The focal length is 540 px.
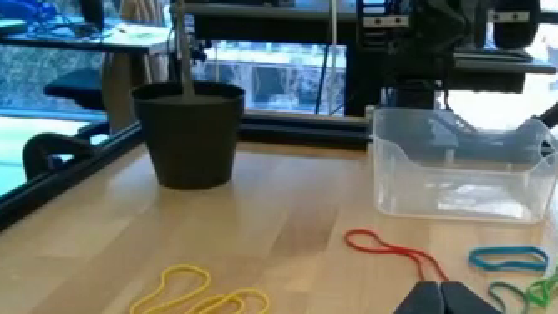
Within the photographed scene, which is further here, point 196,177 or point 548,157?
point 196,177

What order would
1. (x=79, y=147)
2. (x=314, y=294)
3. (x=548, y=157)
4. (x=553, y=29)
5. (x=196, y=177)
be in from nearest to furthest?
1. (x=314, y=294)
2. (x=548, y=157)
3. (x=196, y=177)
4. (x=79, y=147)
5. (x=553, y=29)

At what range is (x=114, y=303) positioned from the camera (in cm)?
40.8

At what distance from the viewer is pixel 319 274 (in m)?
0.438

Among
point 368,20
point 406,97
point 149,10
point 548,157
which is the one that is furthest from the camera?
point 149,10

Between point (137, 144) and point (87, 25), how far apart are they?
2049 mm

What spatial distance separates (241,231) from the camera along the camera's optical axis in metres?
0.515

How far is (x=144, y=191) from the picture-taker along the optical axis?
0.611 meters

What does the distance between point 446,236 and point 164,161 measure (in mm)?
308

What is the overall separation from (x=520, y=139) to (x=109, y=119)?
2.655 meters

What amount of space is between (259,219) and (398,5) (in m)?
0.272

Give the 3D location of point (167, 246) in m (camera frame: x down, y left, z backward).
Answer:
(0.079, 0.094, -0.489)

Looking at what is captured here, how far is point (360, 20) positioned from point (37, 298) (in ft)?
1.202

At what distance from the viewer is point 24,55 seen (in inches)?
149.79

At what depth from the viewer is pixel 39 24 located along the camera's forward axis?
255.6cm

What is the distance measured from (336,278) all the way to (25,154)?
417 millimetres

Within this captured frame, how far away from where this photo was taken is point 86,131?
3.406 m

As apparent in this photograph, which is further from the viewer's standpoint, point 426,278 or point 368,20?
point 368,20

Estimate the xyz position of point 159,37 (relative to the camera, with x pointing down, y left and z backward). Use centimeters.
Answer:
(-49.1, 48.1, -244.3)

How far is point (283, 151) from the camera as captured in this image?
738 millimetres

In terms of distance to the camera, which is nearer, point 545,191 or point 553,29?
point 545,191

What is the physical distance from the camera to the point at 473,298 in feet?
0.295

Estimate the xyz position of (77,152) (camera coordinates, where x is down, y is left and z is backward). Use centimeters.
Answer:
(-0.2, 22.3, -66.4)
